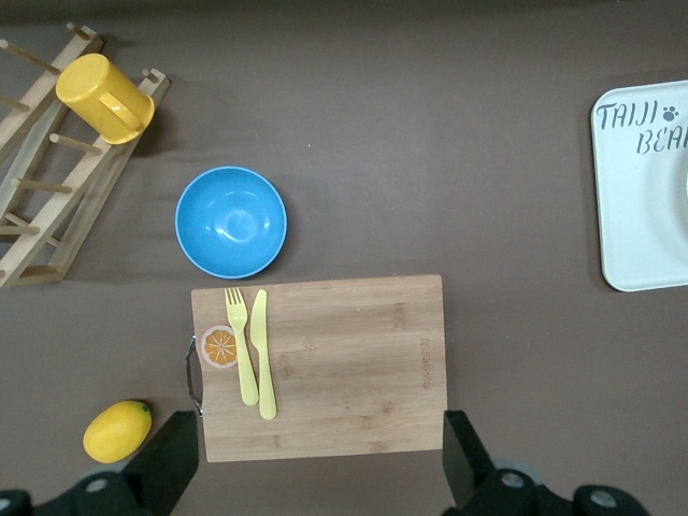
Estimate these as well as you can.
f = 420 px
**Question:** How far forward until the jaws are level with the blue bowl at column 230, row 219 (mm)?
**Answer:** ~383 mm

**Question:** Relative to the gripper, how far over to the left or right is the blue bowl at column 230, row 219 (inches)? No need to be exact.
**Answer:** Left: 6 in

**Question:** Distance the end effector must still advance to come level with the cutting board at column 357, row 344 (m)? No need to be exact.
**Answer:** ~0.38 m

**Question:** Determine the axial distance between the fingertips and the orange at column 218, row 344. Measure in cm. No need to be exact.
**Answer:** ~38 cm

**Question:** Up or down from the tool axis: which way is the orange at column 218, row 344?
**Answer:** Down

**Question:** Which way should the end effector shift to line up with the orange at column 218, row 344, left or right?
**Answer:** Left

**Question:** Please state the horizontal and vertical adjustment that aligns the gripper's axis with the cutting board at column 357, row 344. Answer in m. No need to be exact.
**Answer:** Right: 0.02 m; down: 0.08 m

